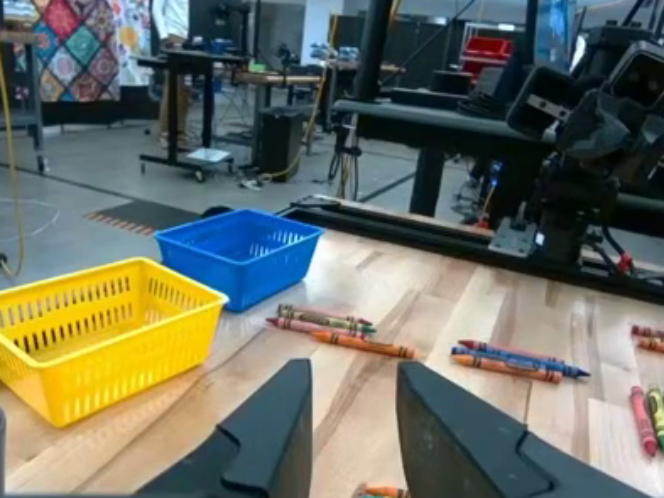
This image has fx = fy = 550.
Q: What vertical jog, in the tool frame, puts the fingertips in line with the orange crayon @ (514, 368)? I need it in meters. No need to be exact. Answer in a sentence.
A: Go 0.17m down.
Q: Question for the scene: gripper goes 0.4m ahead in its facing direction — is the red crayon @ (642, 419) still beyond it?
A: No.
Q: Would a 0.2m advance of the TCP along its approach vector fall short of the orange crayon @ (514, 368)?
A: Yes.
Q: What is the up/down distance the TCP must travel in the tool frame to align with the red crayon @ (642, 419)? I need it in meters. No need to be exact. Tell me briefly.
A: Around 0.18m down, I think.
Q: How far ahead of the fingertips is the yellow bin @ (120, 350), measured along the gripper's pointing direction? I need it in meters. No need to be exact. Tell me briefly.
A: 0.22m along the approach axis.
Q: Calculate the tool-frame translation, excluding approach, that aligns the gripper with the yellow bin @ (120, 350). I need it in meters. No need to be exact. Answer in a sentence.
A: The gripper should go 0.13m to the left and 0.10m down.
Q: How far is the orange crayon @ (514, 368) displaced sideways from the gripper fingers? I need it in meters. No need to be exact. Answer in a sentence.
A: It's 0.17m to the right.
